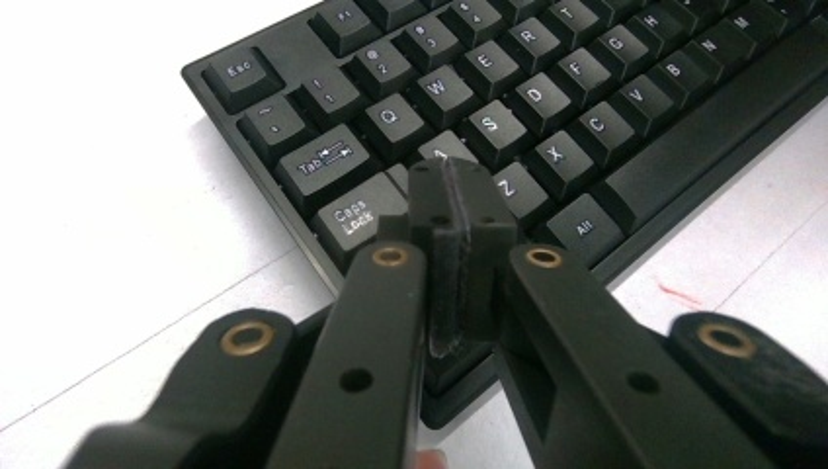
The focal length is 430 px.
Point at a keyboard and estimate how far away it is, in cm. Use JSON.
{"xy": [614, 100], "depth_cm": 13.5}
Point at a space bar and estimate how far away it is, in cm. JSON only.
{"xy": [682, 153], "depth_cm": 12.8}
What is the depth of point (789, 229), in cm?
14.1
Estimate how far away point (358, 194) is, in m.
0.11
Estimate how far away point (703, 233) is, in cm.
13.8
